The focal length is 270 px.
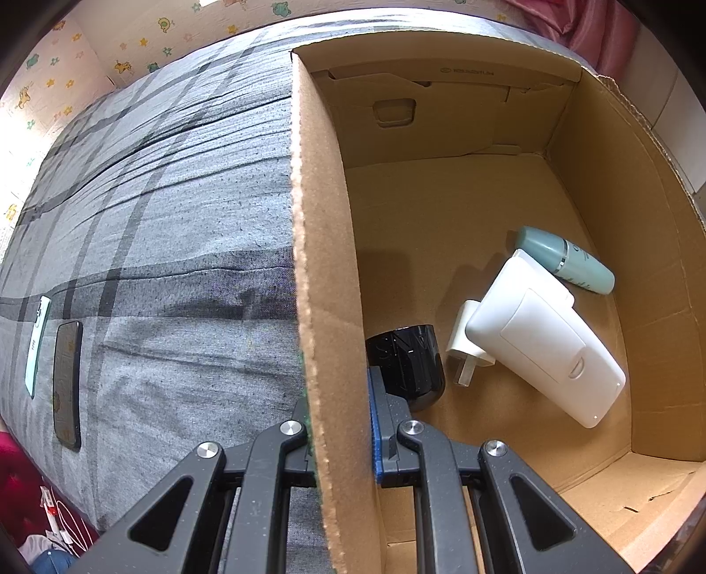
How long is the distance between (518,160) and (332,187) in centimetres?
20.5

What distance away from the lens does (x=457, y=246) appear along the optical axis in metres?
0.172

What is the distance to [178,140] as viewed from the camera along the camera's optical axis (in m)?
0.285

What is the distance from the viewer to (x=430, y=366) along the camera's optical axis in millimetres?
128

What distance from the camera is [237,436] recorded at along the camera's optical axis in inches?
5.83

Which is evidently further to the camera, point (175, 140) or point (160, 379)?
point (175, 140)

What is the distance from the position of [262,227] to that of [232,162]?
111 millimetres

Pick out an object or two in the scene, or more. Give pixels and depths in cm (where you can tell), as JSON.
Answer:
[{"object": "white rounded plastic case", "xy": [547, 341], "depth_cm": 10.0}, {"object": "small white plug adapter", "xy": [466, 342]}, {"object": "glossy black rounded container", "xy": [407, 364], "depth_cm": 12.8}, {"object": "open brown corrugated cardboard box", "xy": [328, 273], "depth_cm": 7.5}, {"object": "pale teal cylindrical bottle", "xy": [569, 259], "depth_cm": 13.7}]

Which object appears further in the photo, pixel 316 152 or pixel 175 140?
pixel 175 140

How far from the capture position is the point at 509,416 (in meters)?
0.136

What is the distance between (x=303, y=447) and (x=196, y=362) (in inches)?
5.24

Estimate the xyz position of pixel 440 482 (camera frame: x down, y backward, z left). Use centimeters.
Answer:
(4.4, -5.5, -2.3)

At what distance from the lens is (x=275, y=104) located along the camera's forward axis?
10.70 inches

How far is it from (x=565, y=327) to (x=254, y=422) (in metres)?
0.180

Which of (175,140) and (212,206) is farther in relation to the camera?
(175,140)

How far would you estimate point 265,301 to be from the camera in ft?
0.580

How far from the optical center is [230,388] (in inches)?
6.29

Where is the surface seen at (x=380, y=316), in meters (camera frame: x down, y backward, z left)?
(0.007, -0.165, -0.019)
